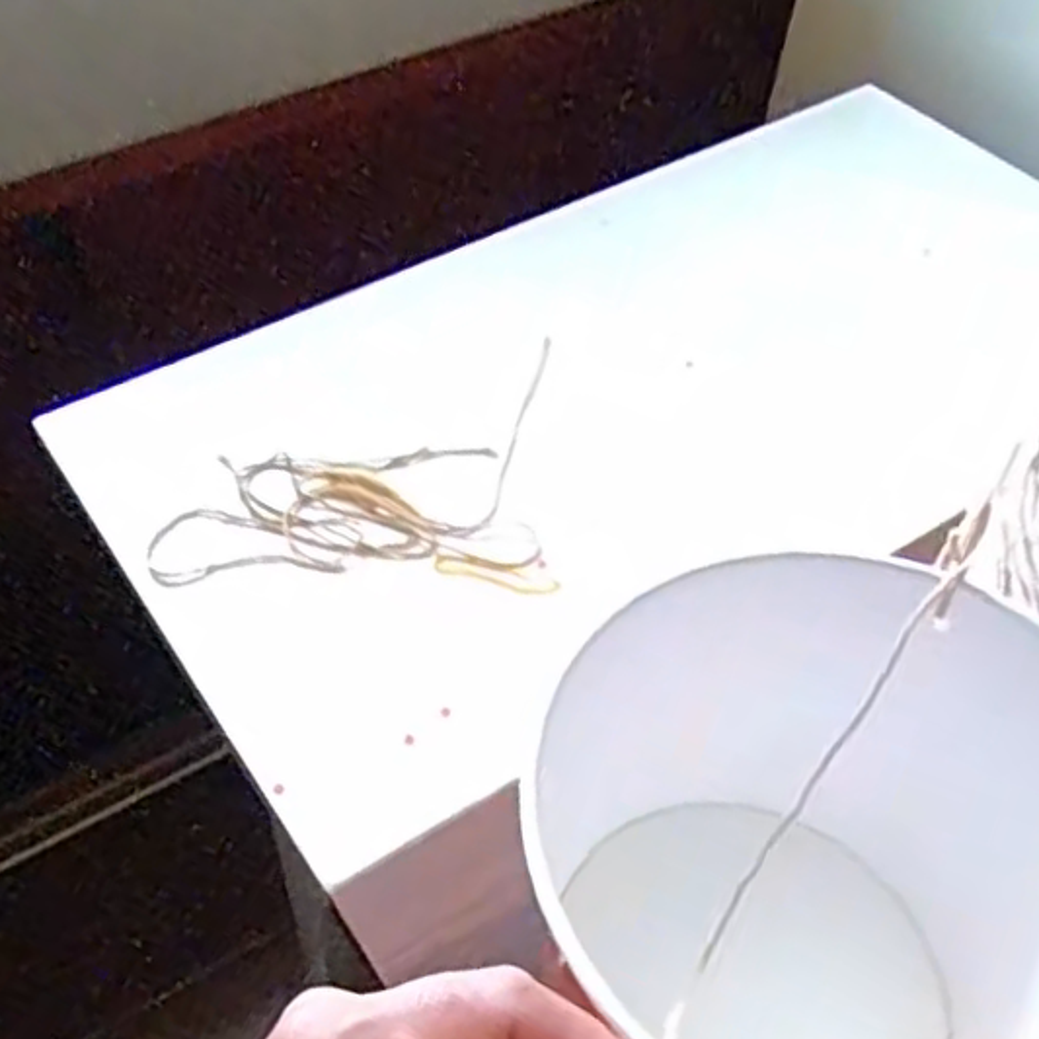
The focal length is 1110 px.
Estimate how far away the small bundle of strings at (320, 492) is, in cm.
52.2
